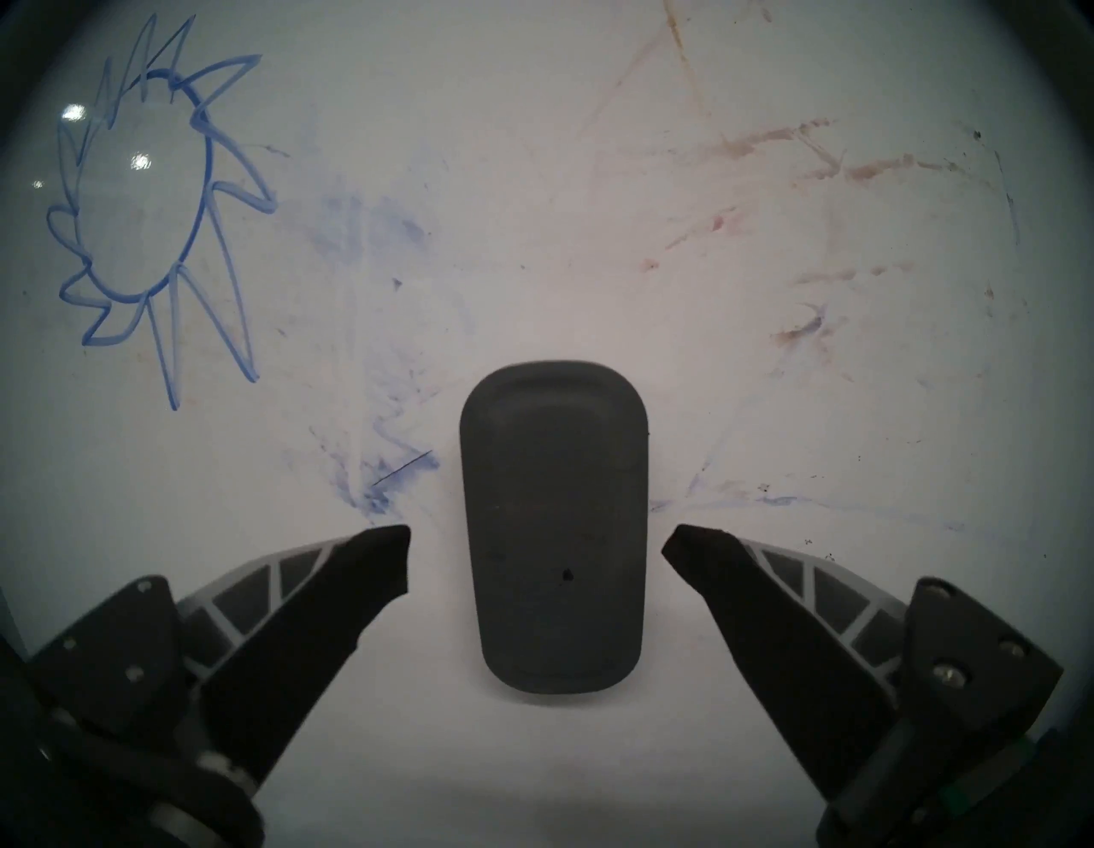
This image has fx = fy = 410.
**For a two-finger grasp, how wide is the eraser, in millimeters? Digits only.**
59

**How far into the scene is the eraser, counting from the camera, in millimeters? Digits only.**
132

